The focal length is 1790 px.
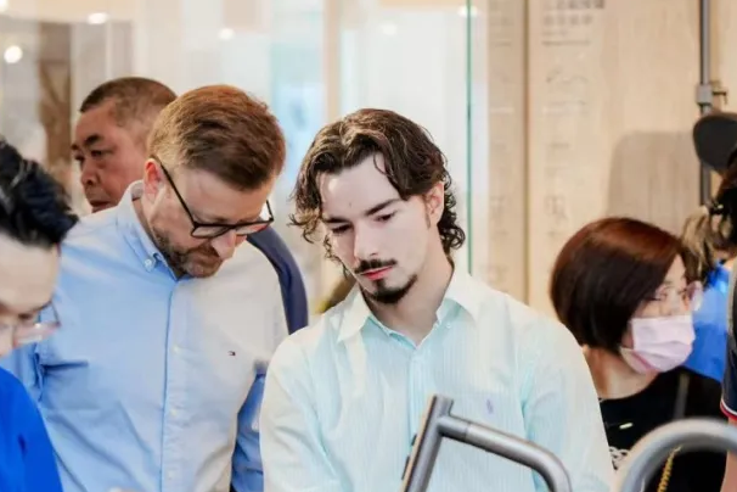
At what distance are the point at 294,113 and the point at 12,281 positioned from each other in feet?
12.2

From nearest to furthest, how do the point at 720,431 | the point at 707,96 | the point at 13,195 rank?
1. the point at 720,431
2. the point at 13,195
3. the point at 707,96

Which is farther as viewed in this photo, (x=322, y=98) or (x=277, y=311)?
(x=322, y=98)

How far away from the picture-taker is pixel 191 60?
5653 millimetres

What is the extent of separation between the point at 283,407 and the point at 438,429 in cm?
92

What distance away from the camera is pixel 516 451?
1.82 m

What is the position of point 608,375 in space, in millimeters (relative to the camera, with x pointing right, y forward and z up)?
(499, 3711, -269)

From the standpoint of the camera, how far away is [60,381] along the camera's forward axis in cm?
320

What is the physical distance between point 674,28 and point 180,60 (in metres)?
1.53

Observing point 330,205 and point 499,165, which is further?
point 499,165

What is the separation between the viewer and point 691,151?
5.34 metres

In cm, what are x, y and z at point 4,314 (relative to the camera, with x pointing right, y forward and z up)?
(-42, 207, -8)

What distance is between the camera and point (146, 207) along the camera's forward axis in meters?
3.28

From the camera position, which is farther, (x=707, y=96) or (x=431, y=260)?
(x=707, y=96)

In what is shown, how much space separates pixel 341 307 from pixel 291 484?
301mm

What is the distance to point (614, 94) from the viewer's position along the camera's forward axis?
5426 mm

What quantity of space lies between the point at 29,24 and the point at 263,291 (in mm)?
2004

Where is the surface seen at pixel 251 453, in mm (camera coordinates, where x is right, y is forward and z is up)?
(-224, 3399, -395)

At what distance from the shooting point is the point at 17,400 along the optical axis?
234 cm

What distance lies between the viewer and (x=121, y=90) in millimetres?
4148

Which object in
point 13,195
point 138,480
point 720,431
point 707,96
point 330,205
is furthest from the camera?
point 707,96

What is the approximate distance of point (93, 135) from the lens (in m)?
4.12

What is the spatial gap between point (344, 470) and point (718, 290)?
1.79 meters
